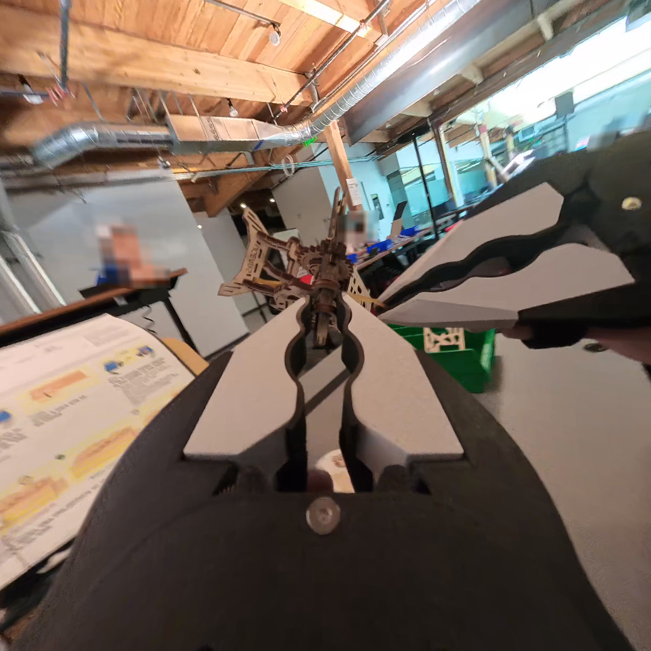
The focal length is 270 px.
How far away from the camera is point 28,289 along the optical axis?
3.27 m

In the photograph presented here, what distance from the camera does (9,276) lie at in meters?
3.07

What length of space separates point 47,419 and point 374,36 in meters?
4.63

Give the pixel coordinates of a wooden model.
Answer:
(281, 264)

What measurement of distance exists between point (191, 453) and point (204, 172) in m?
5.59

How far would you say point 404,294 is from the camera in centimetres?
14.6

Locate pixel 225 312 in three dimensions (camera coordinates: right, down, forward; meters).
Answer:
(-1.816, -0.243, 4.951)

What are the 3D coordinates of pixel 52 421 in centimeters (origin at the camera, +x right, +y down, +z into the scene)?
(-35.5, 12.5, 35.5)

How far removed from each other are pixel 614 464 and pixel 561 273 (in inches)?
14.74

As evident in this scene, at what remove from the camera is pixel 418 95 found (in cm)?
363.2

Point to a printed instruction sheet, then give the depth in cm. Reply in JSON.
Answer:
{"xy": [70, 405], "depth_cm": 37.4}

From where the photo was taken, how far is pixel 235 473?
2.40 inches

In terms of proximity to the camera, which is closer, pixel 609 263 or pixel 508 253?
pixel 609 263

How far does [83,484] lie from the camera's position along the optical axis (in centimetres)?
32.1

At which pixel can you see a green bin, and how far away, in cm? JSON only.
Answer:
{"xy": [465, 355], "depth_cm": 49.4}

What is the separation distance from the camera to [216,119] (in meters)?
3.31

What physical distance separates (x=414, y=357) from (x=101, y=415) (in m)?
0.46

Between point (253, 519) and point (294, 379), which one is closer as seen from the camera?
point (253, 519)

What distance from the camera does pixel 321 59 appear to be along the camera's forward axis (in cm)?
383.9

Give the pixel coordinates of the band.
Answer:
(368,299)

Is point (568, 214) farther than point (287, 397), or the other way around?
point (568, 214)
